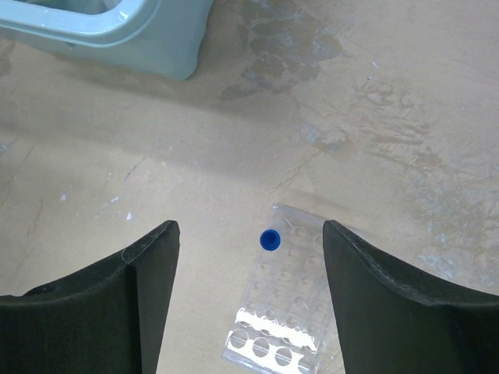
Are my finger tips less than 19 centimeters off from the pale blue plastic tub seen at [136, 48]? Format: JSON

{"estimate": true}

